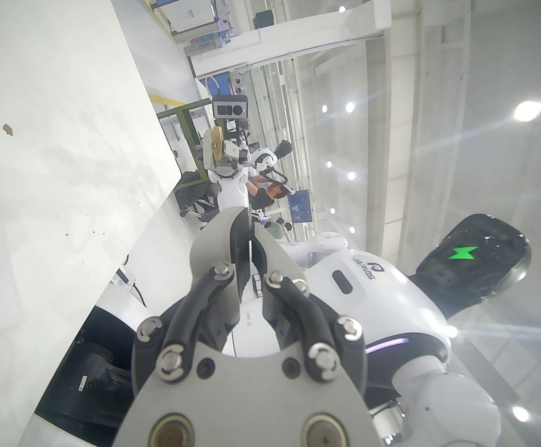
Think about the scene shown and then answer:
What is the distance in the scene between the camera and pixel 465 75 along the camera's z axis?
92.31 inches

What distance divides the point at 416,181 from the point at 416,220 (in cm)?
76.9

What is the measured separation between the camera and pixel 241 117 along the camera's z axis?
379 mm

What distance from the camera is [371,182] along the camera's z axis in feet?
14.136

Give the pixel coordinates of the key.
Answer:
(251, 250)

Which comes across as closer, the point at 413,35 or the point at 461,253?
the point at 461,253

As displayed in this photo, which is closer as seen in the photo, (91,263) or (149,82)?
(91,263)

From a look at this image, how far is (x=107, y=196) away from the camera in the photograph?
1.205ft

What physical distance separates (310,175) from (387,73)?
8.878 ft

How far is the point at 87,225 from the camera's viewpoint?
1.008 feet

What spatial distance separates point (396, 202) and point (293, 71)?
3.846 metres

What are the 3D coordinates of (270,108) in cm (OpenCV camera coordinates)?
(38.9, -305.8, 521.5)

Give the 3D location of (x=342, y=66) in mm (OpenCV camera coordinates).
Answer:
(1802, -3318, 4033)

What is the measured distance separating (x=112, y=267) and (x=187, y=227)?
2135 millimetres

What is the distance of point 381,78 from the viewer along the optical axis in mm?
3339

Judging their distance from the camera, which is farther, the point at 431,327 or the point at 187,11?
the point at 187,11

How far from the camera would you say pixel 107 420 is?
518mm

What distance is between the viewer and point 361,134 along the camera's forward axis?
415.5 cm
